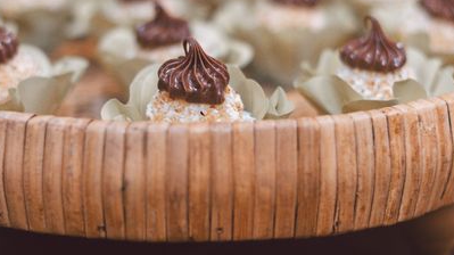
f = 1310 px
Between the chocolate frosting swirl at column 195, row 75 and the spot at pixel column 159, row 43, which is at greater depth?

The spot at pixel column 159, row 43

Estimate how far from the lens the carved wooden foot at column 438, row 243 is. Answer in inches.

About 20.1 inches

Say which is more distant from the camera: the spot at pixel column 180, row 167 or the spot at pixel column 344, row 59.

The spot at pixel column 344, row 59

